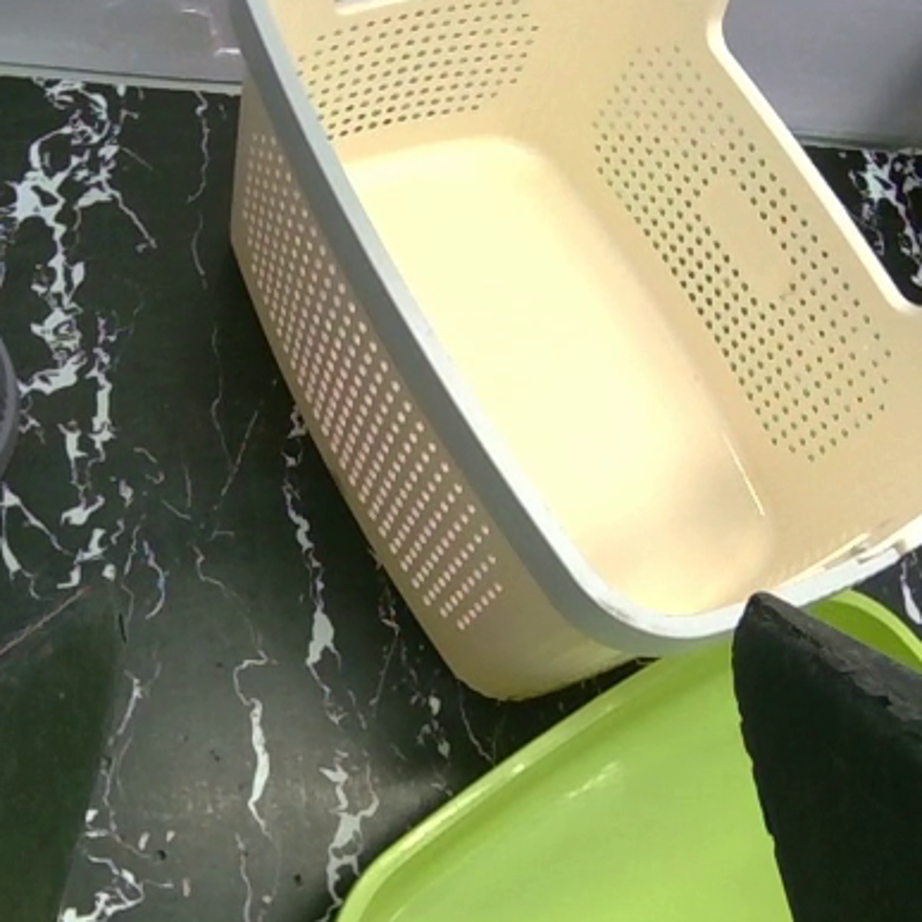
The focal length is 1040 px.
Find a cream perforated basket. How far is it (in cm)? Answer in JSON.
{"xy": [646, 415], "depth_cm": 63.1}
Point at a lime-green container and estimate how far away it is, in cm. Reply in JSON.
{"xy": [570, 911], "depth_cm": 50.9}
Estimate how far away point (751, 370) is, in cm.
60.6
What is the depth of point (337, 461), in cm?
54.1
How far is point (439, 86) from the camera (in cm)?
61.9
